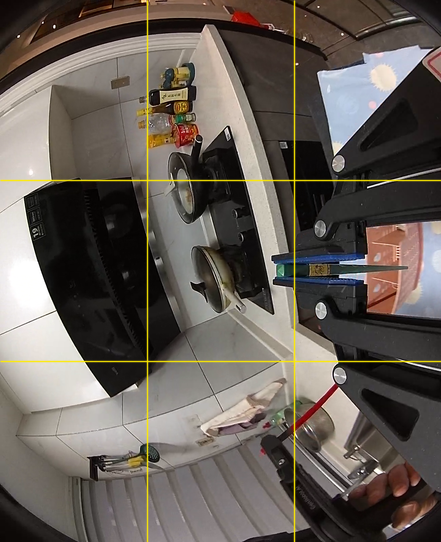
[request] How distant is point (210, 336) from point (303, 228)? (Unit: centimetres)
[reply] 73.9 centimeters
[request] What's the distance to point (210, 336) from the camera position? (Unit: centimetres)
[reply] 110.0 centimeters
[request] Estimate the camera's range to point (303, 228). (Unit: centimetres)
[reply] 71.6 centimeters
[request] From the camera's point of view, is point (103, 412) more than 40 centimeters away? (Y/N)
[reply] Y
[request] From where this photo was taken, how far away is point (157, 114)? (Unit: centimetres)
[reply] 84.3 centimeters
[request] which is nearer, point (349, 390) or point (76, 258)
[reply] point (349, 390)
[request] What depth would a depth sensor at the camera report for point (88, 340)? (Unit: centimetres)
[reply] 65.3 centimeters
